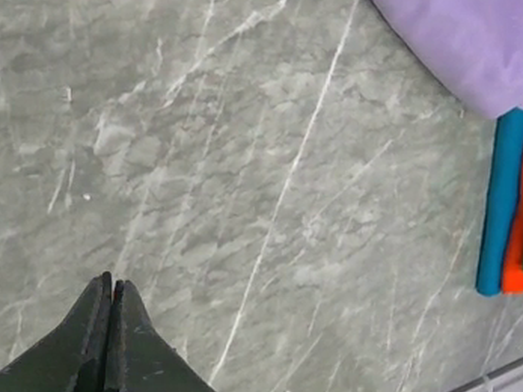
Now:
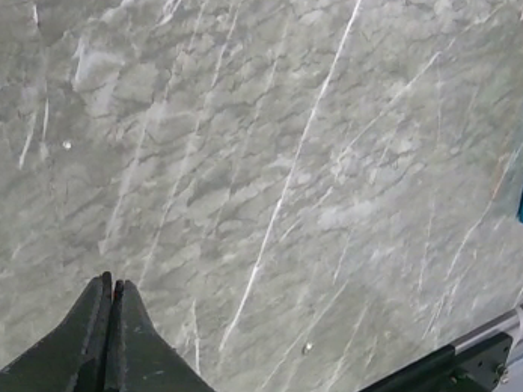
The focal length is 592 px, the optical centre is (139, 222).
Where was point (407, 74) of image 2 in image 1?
[365, 157]
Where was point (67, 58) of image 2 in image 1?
[90, 128]
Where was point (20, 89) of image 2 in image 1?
[53, 150]
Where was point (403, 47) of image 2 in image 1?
[360, 134]
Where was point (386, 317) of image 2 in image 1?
[358, 373]
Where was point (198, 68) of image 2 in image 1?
[192, 142]
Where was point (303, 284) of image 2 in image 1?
[282, 333]
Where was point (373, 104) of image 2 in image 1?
[337, 180]
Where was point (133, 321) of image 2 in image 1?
on the gripper
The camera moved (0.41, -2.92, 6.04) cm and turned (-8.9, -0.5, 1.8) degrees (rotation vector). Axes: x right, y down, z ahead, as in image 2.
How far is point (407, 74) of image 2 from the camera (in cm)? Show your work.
In image 1: (365, 157)
Lens distortion: small
Without the rotation = (365, 157) rotated by (8.9, 0.5, -1.8) degrees = (374, 54)
Shift in x = 374 − 407 = -33 px
Pixels from centre = 374 − 139 = 235 px
Depth = (focal length × move right − pixels from centre × move ahead) / shift = (592 × 0.41 − 235 × 6.04) / (-33) = (242.72 − 1419.4) / (-33) = -1176.68 / (-33) = 35.7 cm
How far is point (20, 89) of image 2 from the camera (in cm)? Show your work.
In image 1: (53, 150)
Lens distortion: small
Without the rotation = (53, 150) rotated by (8.9, 0.5, -1.8) degrees = (52, 57)
Shift in x = 52 − 20 = 32 px
Pixels from centre = 52 − 139 = -87 px
Depth = (focal length × move right − pixels from centre × move ahead) / shift = (592 × 0.41 − (-87) × 6.04) / 32 = (242.72 − (-525.48)) / 32 = 768.2 / 32 = 24.0 cm
